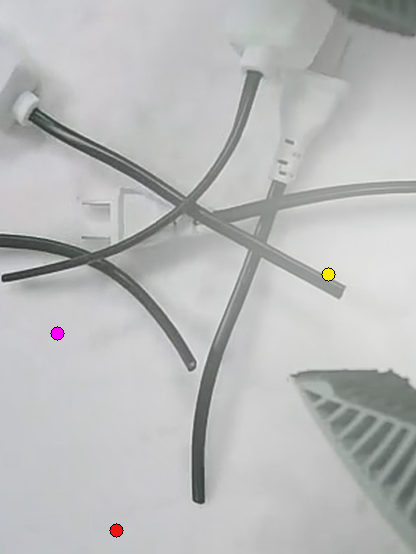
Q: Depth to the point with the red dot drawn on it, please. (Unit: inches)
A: approximately 9.2 inches
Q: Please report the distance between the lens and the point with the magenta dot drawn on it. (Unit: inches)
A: approximately 9.2 inches
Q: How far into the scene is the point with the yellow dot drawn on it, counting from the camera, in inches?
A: approximately 8.6 inches
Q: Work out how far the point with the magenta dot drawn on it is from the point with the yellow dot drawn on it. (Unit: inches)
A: approximately 4.0 inches
